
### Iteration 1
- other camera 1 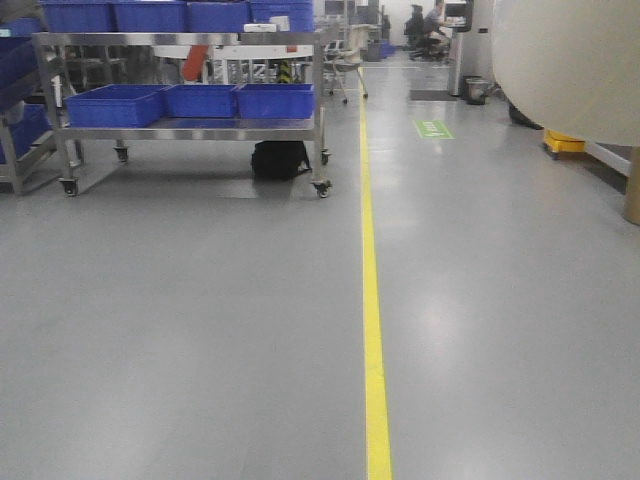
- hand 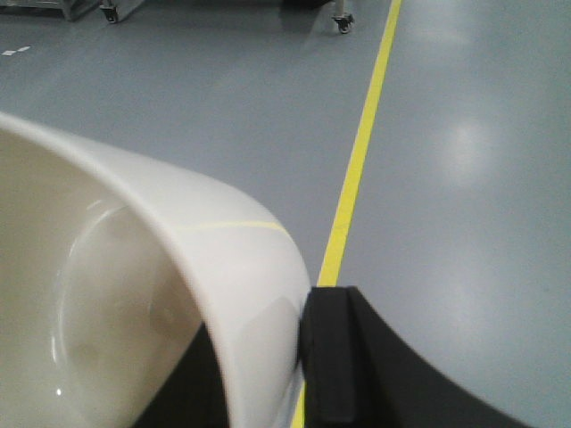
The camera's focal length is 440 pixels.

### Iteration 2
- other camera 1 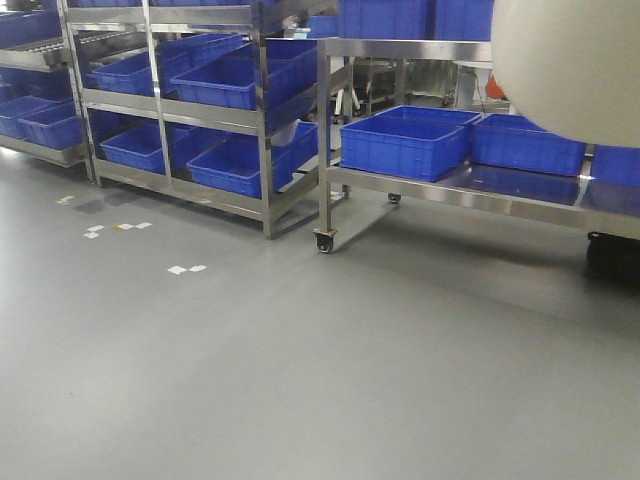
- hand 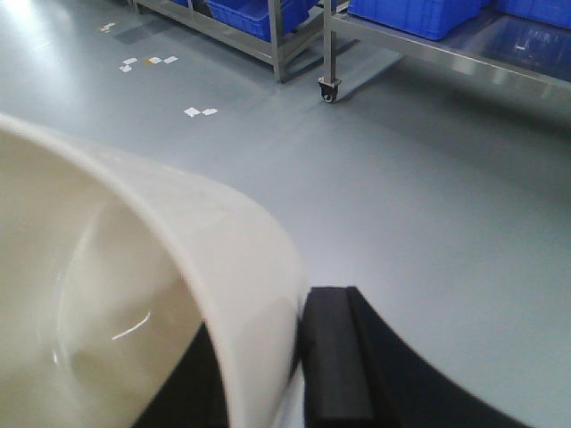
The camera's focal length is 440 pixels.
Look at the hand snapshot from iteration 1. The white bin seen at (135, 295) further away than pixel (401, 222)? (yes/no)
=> no
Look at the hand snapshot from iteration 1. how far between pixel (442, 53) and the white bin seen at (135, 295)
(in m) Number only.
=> 2.30
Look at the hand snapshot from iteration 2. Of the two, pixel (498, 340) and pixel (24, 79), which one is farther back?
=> pixel (24, 79)
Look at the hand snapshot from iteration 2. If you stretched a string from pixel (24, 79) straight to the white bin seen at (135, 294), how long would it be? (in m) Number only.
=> 2.48
